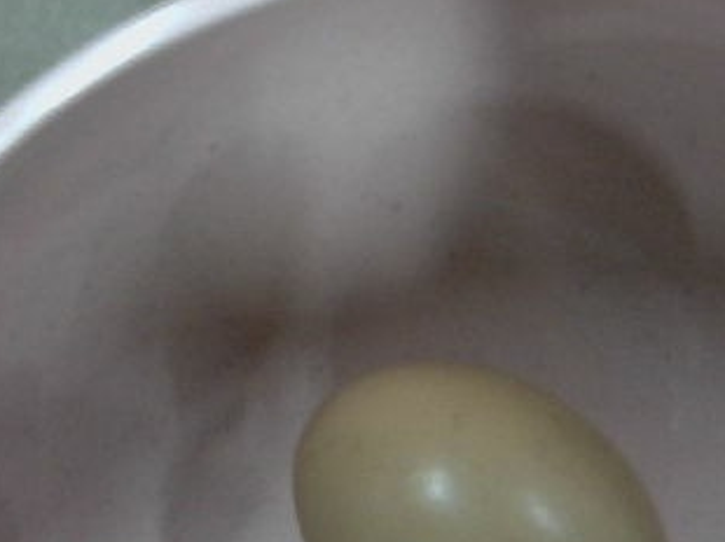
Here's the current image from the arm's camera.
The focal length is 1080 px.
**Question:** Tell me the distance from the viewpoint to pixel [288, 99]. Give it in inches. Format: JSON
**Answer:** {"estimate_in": 5.4}

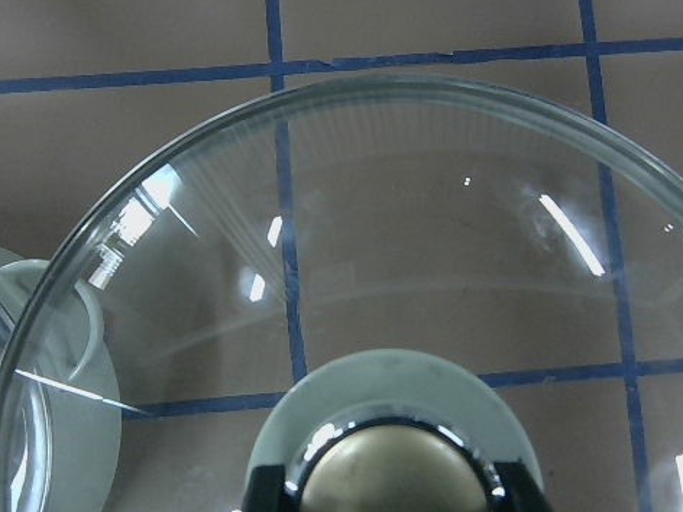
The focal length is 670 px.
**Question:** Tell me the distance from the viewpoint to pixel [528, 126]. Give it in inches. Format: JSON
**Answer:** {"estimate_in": 8.3}

